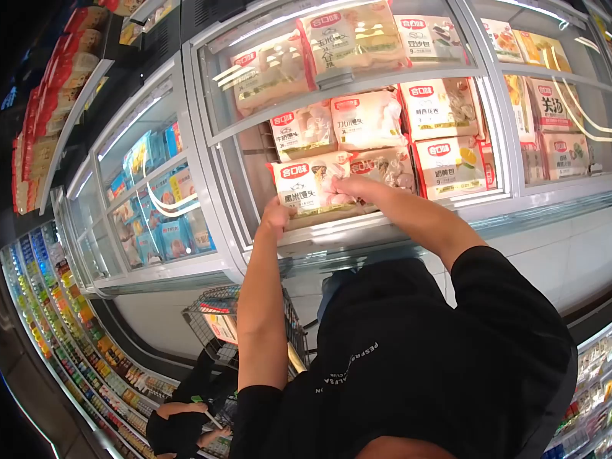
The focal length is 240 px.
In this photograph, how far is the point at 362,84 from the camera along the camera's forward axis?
0.408 meters

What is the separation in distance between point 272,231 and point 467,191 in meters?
0.608

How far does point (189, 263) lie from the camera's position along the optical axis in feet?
2.286

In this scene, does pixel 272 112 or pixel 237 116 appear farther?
pixel 237 116

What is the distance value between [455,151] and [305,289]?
4.878 ft

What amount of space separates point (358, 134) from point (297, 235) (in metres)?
0.368

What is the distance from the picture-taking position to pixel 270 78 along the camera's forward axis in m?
0.537

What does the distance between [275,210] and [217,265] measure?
0.268m

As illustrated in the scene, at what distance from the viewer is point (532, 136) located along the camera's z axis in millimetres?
438

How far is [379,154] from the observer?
69.3cm

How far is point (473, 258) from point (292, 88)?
1.872 feet

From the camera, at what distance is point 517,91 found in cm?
40.3

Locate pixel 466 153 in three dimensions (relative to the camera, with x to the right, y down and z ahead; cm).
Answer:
(50.0, -25.2, 58.6)

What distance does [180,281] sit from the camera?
36.91 inches

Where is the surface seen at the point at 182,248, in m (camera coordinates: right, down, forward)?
(-0.651, 0.091, 1.103)

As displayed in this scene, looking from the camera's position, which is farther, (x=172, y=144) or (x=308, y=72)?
(x=172, y=144)

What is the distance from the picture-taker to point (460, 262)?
276 mm

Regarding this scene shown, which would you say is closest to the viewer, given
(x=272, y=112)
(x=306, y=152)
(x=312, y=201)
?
(x=272, y=112)

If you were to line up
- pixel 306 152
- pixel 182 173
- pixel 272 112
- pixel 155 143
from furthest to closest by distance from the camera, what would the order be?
pixel 182 173 → pixel 155 143 → pixel 306 152 → pixel 272 112

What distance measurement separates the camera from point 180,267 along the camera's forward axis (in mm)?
722

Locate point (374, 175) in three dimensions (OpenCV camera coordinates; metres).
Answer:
(0.216, -0.176, 0.718)

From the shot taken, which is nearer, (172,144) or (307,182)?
(307,182)

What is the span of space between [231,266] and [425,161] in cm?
66.5
